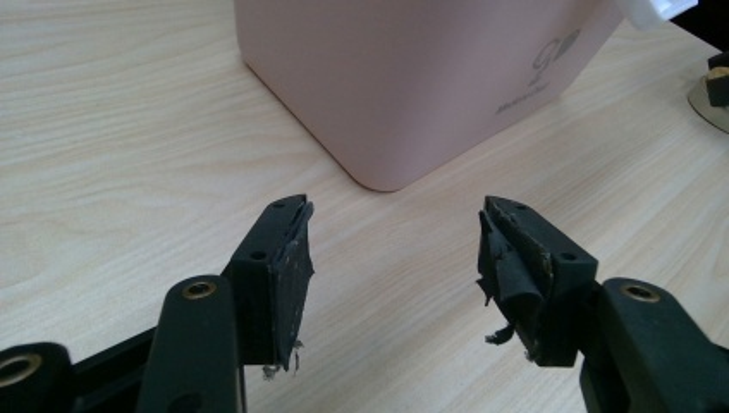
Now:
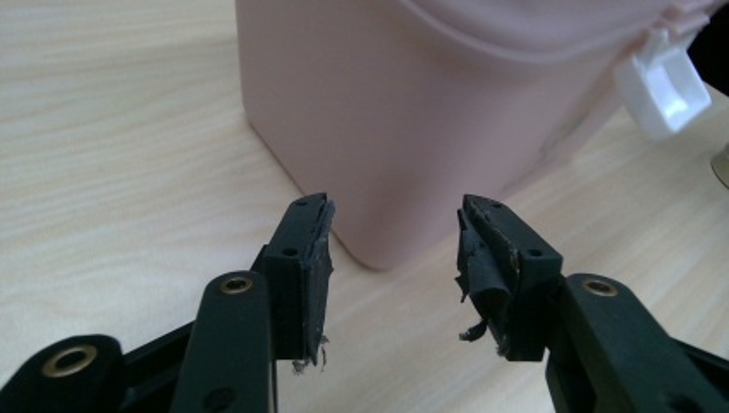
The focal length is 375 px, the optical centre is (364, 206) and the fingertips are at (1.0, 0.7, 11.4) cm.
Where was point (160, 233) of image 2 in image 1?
[163, 161]
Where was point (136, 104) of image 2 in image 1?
[131, 45]
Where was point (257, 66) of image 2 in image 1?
out of view
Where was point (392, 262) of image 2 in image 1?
[395, 186]
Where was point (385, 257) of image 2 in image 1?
[387, 181]
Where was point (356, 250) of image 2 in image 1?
[358, 174]
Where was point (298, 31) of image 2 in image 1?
out of view
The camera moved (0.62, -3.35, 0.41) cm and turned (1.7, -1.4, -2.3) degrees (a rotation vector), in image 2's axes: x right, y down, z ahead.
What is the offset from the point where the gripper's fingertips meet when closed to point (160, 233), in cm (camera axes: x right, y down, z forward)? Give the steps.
Same point in image 1: (163, 161)
Lens distortion: small
Without the rotation = (163, 161) rotated by (-1.7, 1.4, 2.3) degrees = (177, 165)
Disparity in y = 165 - 233 = -68 px
Pixels from centre = 165 - 206 = -41 px
Depth = (focal length * move down - pixels from centre * move ahead) / disparity = (375 * (-3.35) - (-41) * 0.41) / (-68) = (-1256.25 - (-16.81)) / (-68) = -1239.44 / (-68) = 18.2 cm
Right of the camera = (x - centre x) * depth / focal length = (160 - 364) * 18.2 / 375 = -9.9 cm
Down from the camera = (y - centre y) * depth / focal length = (233 - 206) * 18.2 / 375 = 1.3 cm
Offset = (right, down, depth) - fingertips = (-9.9, 1.3, 18.2) - (1.0, 0.7, 11.4) = (-10.9, 0.6, 6.8) cm
If I closed now, would that point be between the fingertips? no
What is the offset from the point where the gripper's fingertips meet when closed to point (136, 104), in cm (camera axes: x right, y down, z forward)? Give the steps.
Same point in image 1: (131, 45)
Lens distortion: small
Without the rotation = (131, 45) rotated by (-1.7, 1.4, 2.3) degrees = (152, 51)
Disparity in y = 51 - 104 = -53 px
Pixels from centre = 51 - 206 = -155 px
Depth = (focal length * move down - pixels from centre * move ahead) / disparity = (375 * (-3.35) - (-155) * 0.41) / (-53) = (-1256.25 - (-63.55)) / (-53) = -1192.7 / (-53) = 22.5 cm
Right of the camera: about -13.8 cm
Down from the camera: about -6.2 cm
Offset = (right, down, depth) - fingertips = (-13.8, -6.2, 22.5) - (1.0, 0.7, 11.4) = (-14.8, -6.9, 11.1) cm
If I closed now, would that point be between the fingertips? no
